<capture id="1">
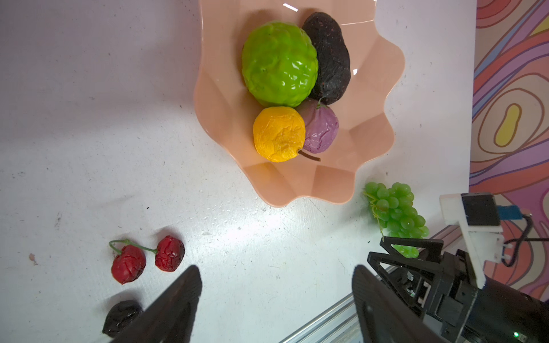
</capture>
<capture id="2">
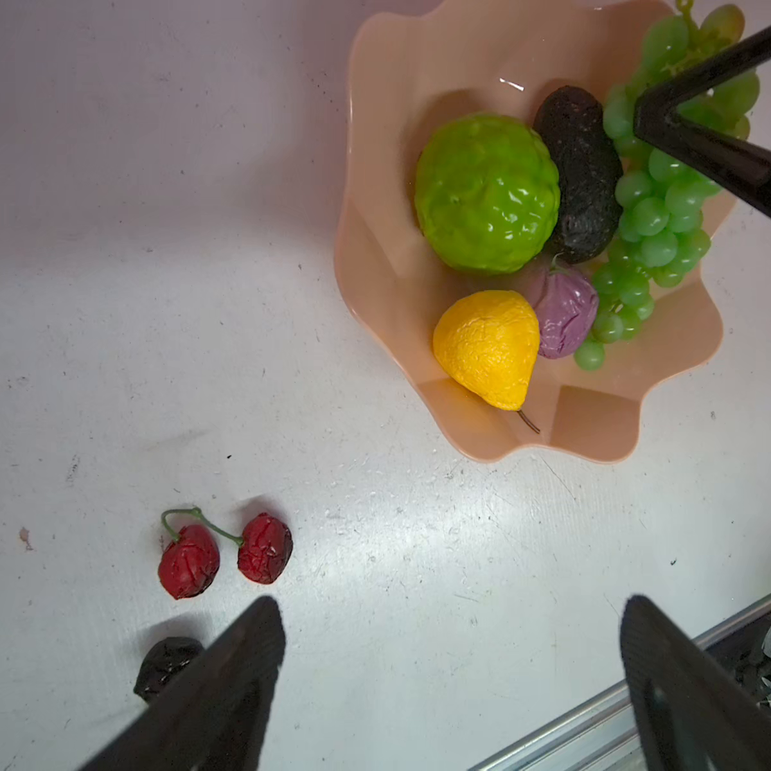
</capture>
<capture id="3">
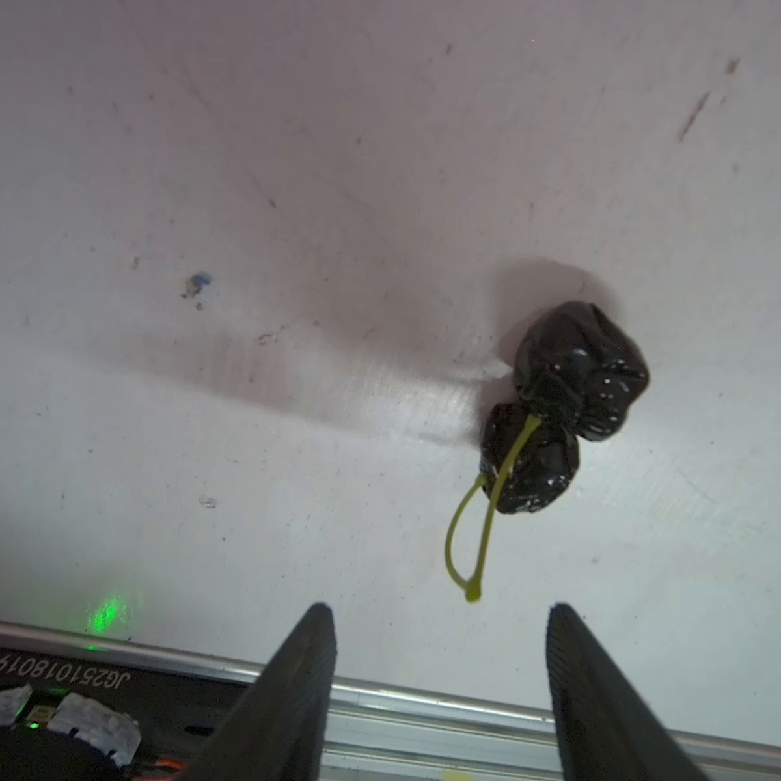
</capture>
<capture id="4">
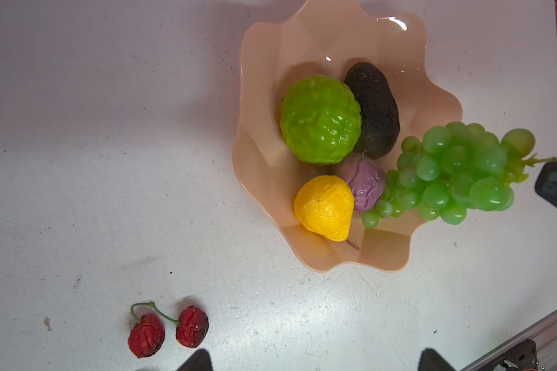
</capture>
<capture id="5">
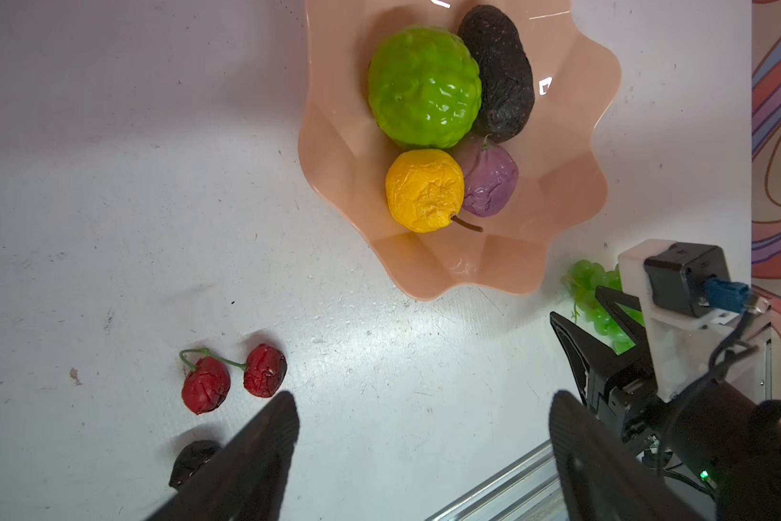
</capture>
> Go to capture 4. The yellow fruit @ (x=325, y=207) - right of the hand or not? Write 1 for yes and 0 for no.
1
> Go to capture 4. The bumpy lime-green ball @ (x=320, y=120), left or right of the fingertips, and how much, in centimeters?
right: 0.9 cm
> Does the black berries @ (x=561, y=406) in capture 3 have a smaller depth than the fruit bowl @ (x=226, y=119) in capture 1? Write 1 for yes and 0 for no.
1
